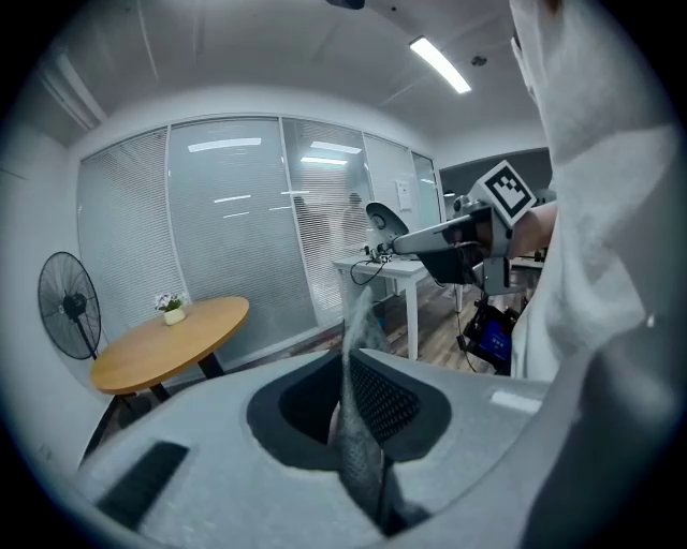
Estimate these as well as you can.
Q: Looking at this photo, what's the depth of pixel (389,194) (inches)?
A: Depth: 87.2 in.
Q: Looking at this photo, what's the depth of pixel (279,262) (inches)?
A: Depth: 58.7 in.
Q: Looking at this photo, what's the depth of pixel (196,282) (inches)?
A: Depth: 43.1 in.
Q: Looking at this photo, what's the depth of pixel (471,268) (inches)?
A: Depth: 7.3 in.
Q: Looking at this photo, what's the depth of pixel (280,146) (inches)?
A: Depth: 53.0 in.
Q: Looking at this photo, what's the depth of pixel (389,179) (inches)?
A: Depth: 86.2 in.
